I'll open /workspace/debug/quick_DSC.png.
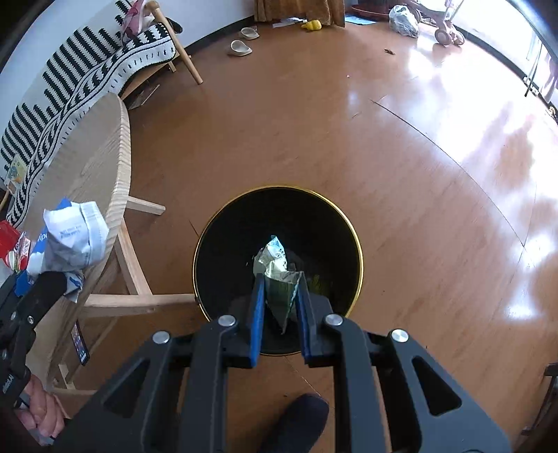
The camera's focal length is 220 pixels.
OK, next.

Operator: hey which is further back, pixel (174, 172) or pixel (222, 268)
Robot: pixel (174, 172)
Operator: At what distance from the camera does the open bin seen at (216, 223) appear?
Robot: 0.332 m
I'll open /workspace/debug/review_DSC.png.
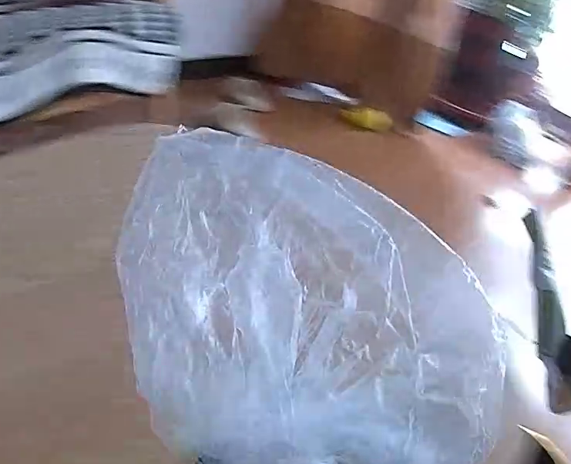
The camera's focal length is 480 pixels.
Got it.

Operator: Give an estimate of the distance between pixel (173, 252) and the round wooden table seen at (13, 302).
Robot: 0.237 m
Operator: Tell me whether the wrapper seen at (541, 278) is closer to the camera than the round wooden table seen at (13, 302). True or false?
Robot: true
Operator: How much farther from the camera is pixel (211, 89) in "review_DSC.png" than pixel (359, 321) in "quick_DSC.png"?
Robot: 1.564 m
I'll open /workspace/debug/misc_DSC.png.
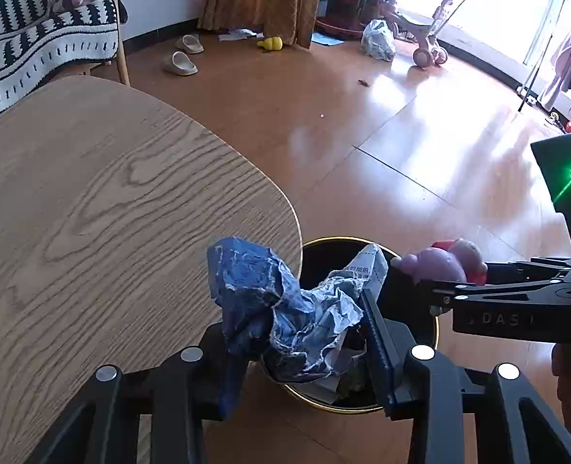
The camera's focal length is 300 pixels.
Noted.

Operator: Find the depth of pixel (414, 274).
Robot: 0.209 m
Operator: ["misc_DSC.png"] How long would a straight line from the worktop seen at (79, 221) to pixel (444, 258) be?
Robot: 0.274 m
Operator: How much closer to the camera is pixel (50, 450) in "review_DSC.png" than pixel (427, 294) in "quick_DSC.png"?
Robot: 0.232 m
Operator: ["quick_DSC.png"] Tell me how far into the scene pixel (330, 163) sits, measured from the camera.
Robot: 0.617 m
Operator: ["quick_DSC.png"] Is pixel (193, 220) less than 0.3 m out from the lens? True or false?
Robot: false
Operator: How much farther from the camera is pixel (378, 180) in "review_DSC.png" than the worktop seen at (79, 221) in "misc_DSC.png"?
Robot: 1.361 m
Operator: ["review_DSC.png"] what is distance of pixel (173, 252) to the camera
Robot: 0.112 m
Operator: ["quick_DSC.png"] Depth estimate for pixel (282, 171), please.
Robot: 0.641 m
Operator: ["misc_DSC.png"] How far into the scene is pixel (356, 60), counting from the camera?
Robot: 1.568 m
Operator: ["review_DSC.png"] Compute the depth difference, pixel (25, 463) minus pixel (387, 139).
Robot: -1.671 m
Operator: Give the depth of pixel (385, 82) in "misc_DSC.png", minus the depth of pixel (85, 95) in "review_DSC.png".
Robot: 0.407 m
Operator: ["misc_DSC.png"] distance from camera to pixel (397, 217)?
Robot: 0.810 m
